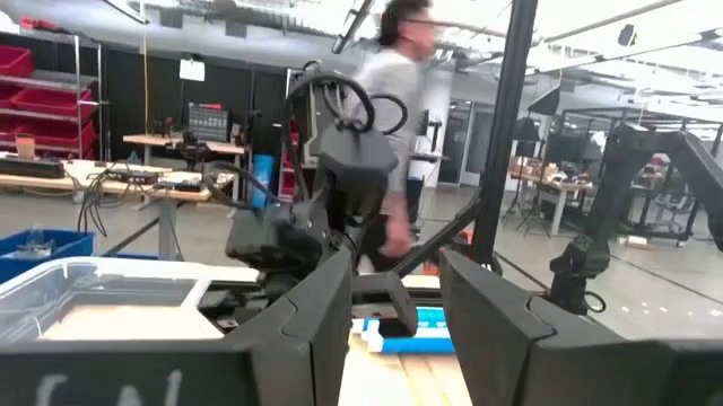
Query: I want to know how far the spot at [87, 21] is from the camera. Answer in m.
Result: 4.14 m
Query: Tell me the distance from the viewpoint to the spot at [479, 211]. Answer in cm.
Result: 71 cm
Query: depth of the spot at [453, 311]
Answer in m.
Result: 0.09 m
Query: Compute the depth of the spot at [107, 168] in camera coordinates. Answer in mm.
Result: 1979 mm
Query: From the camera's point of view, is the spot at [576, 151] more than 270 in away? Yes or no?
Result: no
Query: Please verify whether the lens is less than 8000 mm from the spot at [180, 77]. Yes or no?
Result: yes
